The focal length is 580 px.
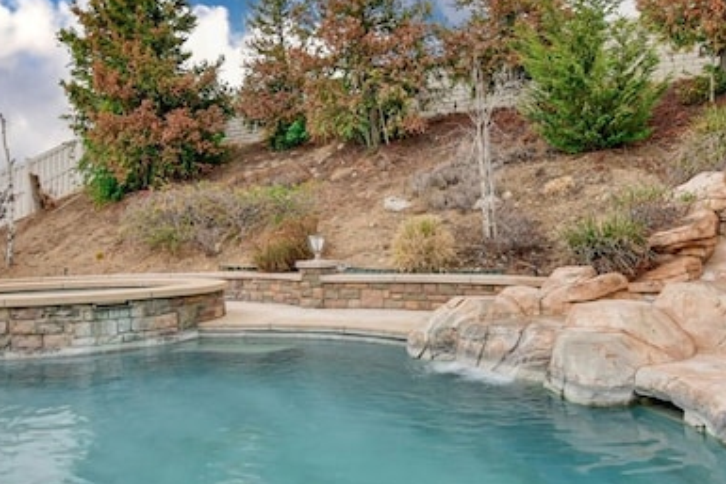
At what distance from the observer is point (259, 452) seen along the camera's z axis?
165 inches

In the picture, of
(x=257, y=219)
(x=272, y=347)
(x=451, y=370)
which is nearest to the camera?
(x=451, y=370)

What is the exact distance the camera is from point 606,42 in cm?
1008

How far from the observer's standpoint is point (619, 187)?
8.94 metres

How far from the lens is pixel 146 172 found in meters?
15.9

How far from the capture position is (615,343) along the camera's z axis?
476cm

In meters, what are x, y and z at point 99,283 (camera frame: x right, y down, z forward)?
(-4.05, 0.63, 9.25)

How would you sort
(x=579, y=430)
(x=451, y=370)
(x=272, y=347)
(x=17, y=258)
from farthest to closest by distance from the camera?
(x=17, y=258) → (x=272, y=347) → (x=451, y=370) → (x=579, y=430)

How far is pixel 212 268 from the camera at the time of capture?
38.5 feet

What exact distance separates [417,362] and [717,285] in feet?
10.8

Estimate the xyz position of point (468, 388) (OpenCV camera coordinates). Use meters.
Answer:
(0.97, 1.33, 5.27)

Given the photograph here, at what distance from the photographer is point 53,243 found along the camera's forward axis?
14998 mm

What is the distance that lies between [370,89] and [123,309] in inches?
349

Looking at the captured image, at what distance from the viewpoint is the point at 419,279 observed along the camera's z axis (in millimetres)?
8009

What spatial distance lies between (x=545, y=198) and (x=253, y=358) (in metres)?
5.53

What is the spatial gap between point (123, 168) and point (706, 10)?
13.8 meters

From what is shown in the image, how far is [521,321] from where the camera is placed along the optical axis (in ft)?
19.2

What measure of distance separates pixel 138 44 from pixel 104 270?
6384mm

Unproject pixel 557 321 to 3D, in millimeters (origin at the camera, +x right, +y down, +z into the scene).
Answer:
(1946, 789, 5716)

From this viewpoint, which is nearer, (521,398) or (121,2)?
(521,398)

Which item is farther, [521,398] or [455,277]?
[455,277]

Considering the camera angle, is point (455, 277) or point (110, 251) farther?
point (110, 251)

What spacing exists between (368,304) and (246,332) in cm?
182
